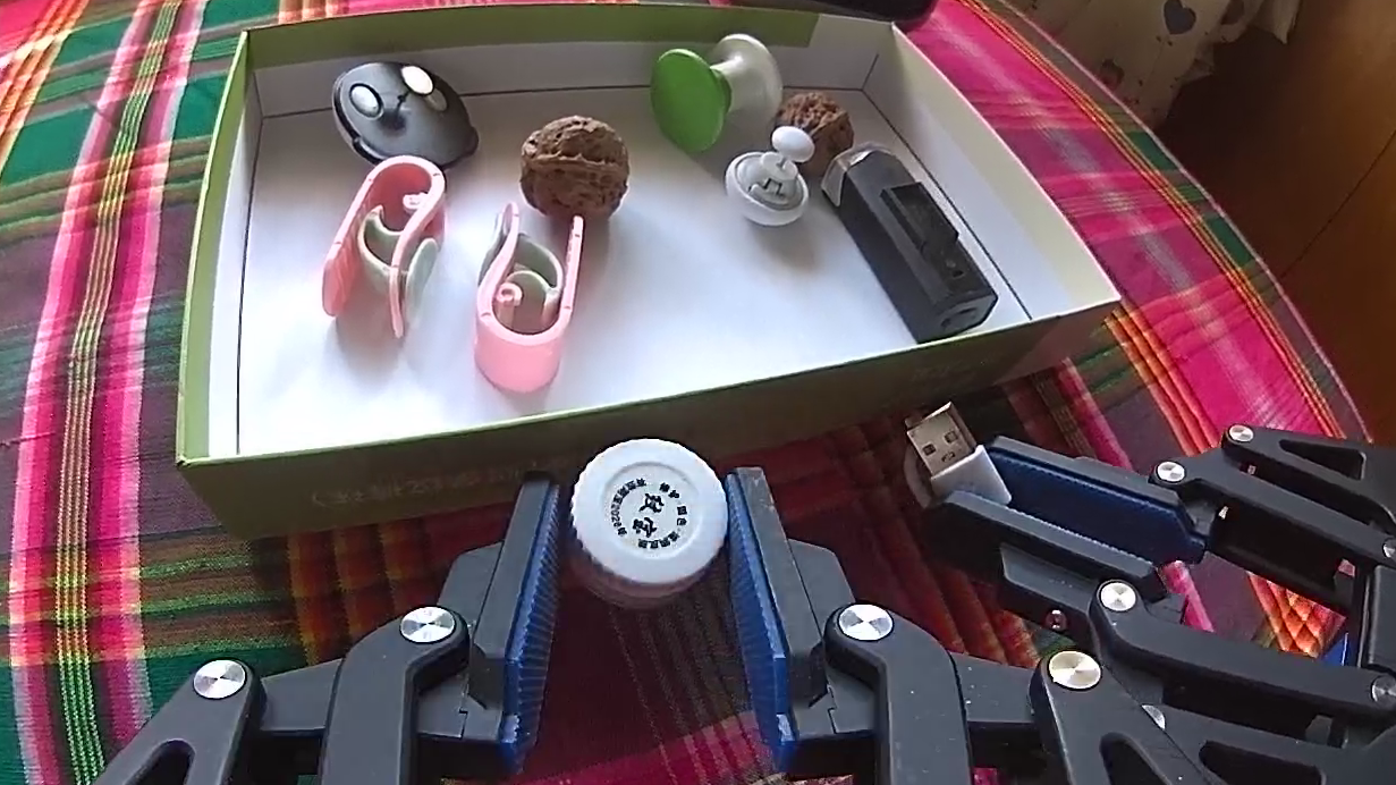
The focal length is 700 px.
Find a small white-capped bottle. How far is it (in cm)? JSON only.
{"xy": [646, 525], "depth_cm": 11.0}
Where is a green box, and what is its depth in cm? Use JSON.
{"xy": [414, 470], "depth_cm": 11.7}
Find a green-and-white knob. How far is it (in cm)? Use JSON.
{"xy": [709, 92], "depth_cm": 20.5}
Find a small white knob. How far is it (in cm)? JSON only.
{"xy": [764, 182], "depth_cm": 20.0}
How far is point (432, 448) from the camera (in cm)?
11.3
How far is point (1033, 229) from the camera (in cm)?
20.5
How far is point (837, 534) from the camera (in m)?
0.153
